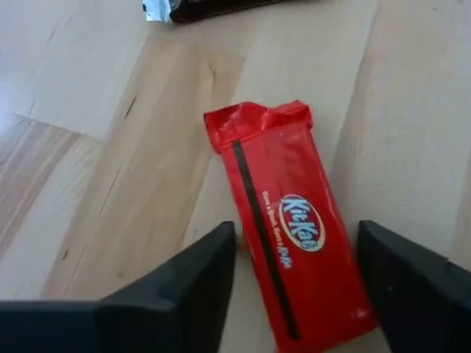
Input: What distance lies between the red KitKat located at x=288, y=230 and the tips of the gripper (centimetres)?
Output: 1.1 centimetres, roughly.
